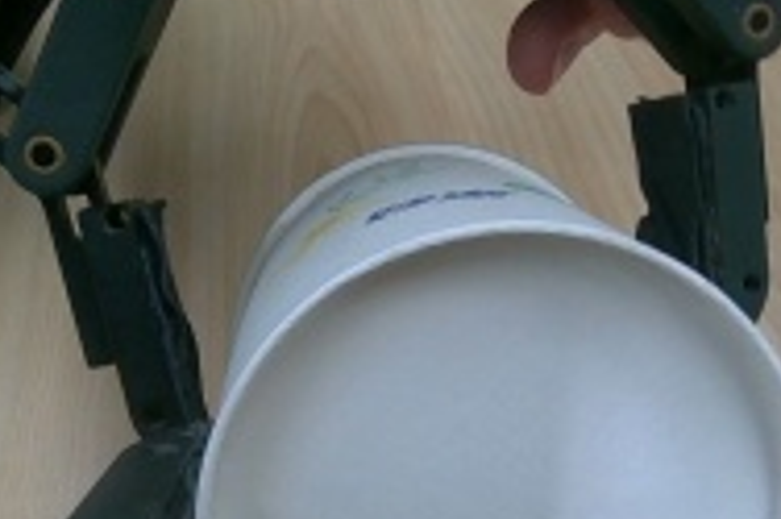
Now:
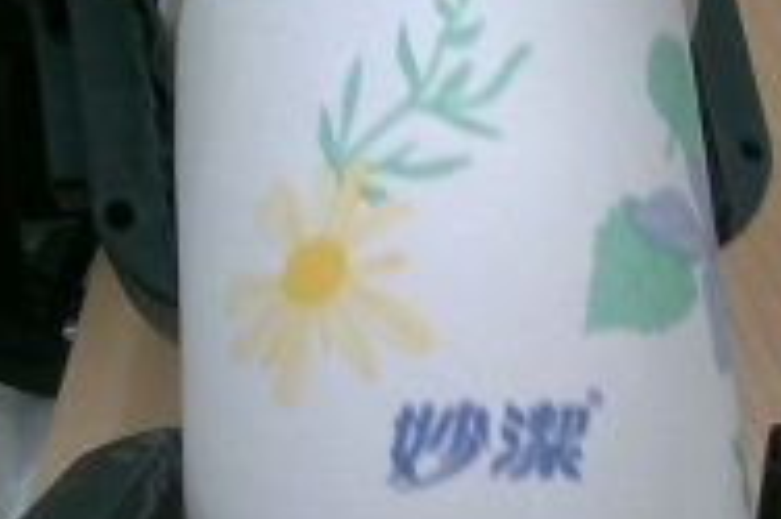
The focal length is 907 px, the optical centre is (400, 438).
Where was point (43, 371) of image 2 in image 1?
out of view
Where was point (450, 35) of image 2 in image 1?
out of view
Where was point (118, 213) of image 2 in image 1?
moved
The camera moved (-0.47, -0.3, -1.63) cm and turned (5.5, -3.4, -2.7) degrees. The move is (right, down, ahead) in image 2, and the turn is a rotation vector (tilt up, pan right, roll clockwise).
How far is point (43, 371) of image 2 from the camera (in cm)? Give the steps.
Match in image 1: out of view, so can't triangulate
Depth ≈ 35.4 cm
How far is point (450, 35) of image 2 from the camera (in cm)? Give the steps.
Match in image 1: out of view, so can't triangulate
Depth ≈ 7.5 cm
